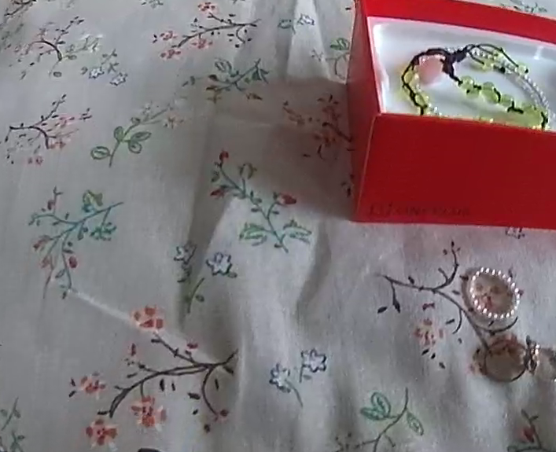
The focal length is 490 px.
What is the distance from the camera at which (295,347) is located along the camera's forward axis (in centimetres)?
16.0

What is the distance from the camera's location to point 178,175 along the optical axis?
20.1 centimetres

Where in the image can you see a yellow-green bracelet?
[477, 88]

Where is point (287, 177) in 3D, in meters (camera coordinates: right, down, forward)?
(0.004, -0.020, 0.201)

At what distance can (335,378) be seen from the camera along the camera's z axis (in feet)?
0.504

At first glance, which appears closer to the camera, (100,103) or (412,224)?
(412,224)

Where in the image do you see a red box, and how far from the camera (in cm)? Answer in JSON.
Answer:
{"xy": [521, 182], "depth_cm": 16.6}

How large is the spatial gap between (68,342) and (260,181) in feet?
0.318

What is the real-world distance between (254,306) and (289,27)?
16.9 cm

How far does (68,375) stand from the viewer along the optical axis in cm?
15.4

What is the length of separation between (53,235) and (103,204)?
2.5cm

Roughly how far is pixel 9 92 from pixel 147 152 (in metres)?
0.130

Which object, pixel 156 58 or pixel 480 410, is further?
pixel 156 58

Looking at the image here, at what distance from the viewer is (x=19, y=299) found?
0.175m

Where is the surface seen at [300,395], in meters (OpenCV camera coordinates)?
(0.007, 0.054, 0.150)

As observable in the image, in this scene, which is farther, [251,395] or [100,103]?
[100,103]

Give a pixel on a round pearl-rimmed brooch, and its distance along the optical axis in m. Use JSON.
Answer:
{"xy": [491, 294], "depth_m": 0.169}

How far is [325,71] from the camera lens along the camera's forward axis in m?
0.246

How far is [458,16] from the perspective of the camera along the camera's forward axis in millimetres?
204

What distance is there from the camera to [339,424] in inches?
5.69
